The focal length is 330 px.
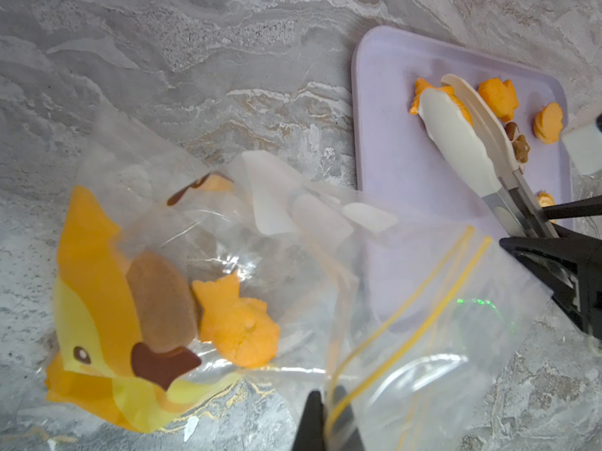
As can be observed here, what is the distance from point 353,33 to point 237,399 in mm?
246

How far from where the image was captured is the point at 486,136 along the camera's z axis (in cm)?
24.7

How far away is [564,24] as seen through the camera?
1.236ft

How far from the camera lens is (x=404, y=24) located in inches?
10.25

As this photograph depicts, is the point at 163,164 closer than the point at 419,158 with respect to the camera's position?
Yes

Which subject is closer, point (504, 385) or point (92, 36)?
point (92, 36)

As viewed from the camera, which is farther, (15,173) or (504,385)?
(504,385)

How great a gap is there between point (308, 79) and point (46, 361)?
20.4 cm

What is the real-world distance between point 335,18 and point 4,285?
0.780ft

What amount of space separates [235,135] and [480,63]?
0.25 m

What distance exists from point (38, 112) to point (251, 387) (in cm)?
17.6

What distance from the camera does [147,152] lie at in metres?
0.18

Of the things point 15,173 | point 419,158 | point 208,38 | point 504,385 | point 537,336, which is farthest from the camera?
point 537,336

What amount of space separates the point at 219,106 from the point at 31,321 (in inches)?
5.34

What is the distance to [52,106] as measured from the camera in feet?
0.54

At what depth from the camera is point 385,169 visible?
250 mm

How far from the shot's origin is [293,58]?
0.22m

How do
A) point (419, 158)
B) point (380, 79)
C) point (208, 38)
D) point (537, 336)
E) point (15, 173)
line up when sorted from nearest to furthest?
point (15, 173), point (208, 38), point (380, 79), point (419, 158), point (537, 336)

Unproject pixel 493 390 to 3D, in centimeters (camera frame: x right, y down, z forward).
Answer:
(19.2, 15.3, 31.5)

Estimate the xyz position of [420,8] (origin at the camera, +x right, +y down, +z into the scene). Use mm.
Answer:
(103, -174, 268)

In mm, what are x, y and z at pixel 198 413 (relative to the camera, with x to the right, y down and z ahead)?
(-57, 99, 194)

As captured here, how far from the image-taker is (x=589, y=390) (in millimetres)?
405

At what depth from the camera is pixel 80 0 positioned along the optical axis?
168mm
